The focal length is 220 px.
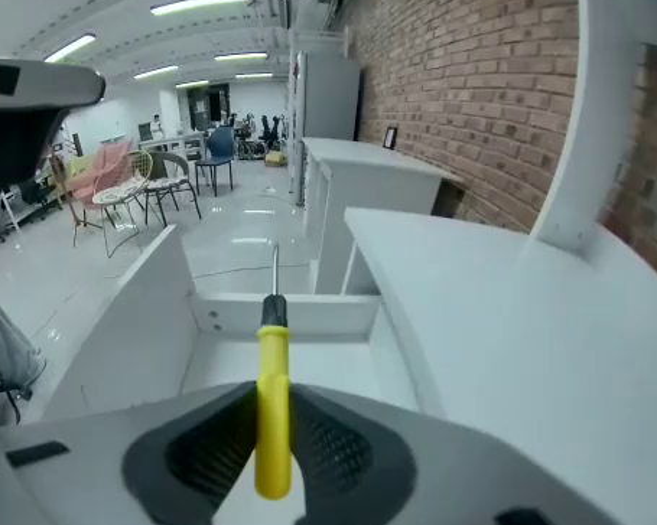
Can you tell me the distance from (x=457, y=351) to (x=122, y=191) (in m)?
1.95

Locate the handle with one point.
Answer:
(273,374)

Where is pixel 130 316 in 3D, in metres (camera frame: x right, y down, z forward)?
(-0.182, 0.049, 0.146)

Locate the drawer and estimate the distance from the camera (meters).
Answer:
(137, 302), 0.159 meters

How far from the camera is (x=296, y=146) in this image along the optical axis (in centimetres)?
212.4

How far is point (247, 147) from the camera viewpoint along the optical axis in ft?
14.42

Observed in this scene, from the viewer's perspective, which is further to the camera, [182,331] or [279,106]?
[279,106]

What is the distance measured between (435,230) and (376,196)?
64.4 cm

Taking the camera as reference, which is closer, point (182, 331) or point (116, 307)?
point (116, 307)

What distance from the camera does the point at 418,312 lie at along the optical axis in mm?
148

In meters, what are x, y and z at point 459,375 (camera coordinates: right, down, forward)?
(0.079, 0.063, 0.113)

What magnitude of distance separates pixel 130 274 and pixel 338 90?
2355 mm

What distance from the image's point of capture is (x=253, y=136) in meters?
4.38

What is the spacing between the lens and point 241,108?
13.169 feet

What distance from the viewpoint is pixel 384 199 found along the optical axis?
87.9 cm

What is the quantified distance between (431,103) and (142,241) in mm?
2318

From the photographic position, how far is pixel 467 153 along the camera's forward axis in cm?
85.2

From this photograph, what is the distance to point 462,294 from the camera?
17.3 cm

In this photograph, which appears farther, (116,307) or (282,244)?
(282,244)
